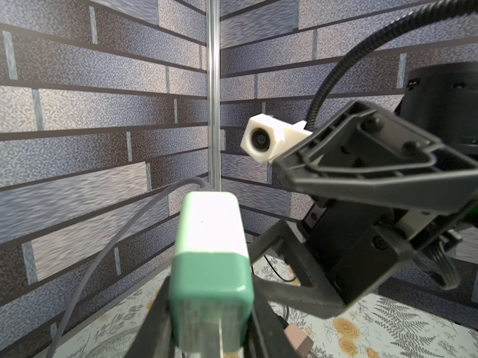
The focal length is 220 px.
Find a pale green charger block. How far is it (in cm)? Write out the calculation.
Pixel: (210, 297)
Endpoints: (171, 271), (250, 271)
Span in pixels = 250 − 171 = 79 px
Actual span ≈ 2.5 cm
Distance = focal length × actual span / span in pixels = 220 × 2.5 / 79 = 7.0 cm
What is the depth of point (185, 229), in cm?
8.2
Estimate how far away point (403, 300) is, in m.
0.558
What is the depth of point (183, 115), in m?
0.722
